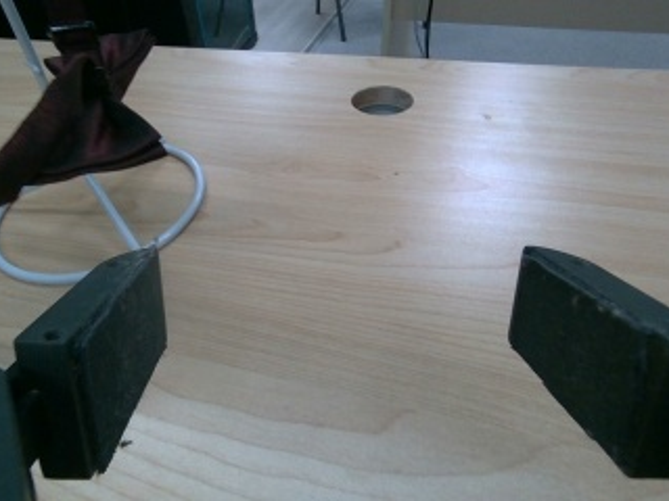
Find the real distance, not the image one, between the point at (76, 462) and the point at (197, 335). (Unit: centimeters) 15.1 cm
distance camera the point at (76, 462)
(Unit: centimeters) 6.5 cm
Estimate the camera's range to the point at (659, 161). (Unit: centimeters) 30.2 cm
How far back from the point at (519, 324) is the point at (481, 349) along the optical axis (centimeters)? 10.9 cm
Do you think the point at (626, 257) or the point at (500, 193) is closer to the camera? The point at (626, 257)
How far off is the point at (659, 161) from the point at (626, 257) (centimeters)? 10.0 cm
